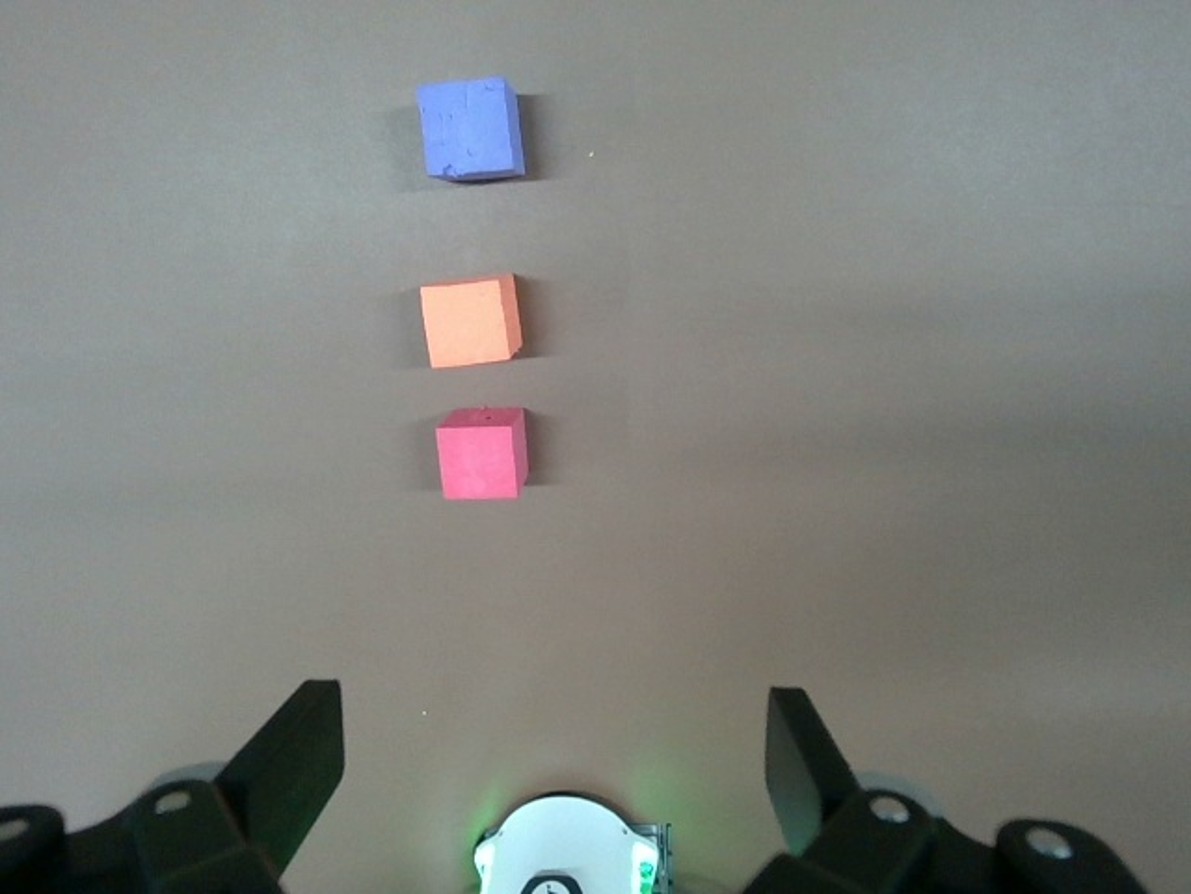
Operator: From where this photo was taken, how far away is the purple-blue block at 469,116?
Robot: Approx. 49.0 cm
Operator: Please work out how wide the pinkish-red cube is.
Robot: Approx. 6.7 cm
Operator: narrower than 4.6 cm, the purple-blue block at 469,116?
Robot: No
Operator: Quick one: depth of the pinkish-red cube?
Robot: Approx. 55.7 cm
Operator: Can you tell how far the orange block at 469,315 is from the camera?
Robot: Approx. 52.5 cm
